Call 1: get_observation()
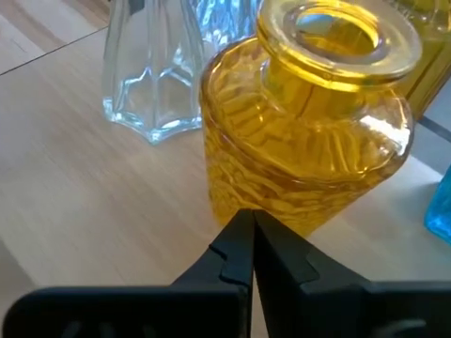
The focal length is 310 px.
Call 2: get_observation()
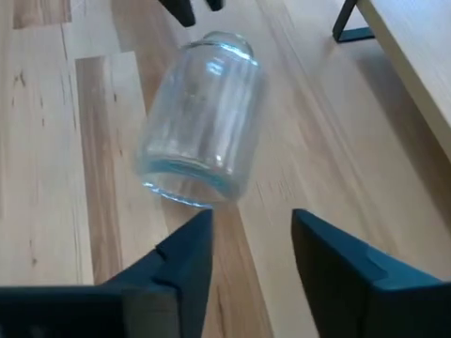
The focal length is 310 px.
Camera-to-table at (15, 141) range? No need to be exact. 20 centimetres
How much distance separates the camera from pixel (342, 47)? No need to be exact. 25 centimetres
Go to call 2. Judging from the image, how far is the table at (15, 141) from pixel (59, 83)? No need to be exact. 5 centimetres
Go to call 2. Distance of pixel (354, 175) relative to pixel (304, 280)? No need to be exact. 13 centimetres
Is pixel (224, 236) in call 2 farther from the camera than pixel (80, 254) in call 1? yes
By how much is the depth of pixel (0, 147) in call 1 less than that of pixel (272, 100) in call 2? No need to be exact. 6 centimetres
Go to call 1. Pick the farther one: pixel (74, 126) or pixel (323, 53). pixel (74, 126)
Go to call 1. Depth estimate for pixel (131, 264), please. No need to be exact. 14 centimetres
